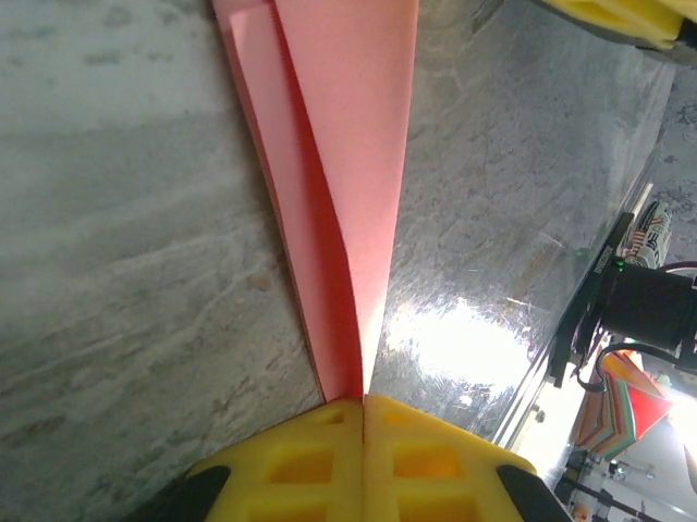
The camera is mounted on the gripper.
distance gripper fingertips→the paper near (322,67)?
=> It measures 7.1 cm.
